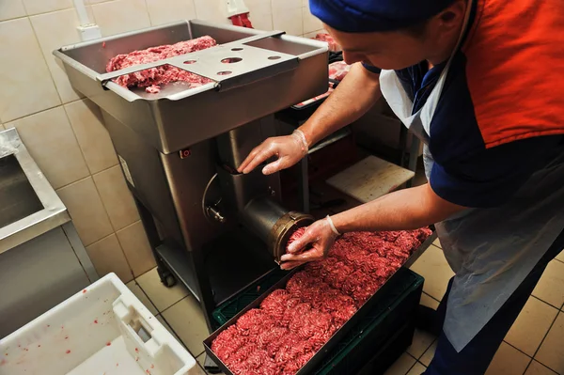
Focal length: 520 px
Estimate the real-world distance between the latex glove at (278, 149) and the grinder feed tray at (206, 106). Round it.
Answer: 29 centimetres.
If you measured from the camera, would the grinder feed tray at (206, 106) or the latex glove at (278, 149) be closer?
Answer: The grinder feed tray.
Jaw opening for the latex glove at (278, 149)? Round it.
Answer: 9 centimetres.
